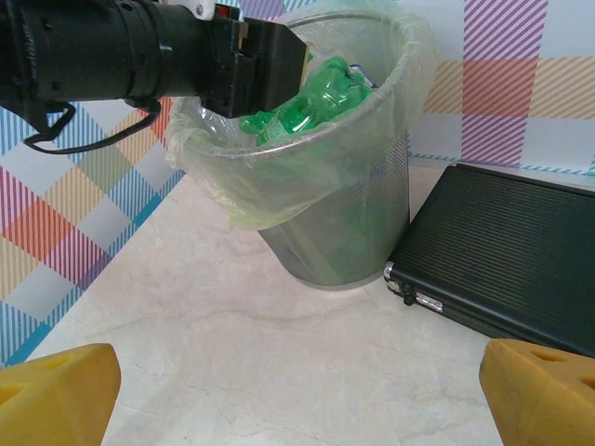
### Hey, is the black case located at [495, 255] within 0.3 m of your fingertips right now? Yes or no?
No.

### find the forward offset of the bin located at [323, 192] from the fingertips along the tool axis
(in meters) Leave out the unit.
0.265

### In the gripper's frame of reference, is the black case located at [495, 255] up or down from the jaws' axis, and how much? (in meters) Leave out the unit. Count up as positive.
-0.143

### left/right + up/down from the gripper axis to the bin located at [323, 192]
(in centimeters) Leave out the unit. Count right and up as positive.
2.6, -5.7

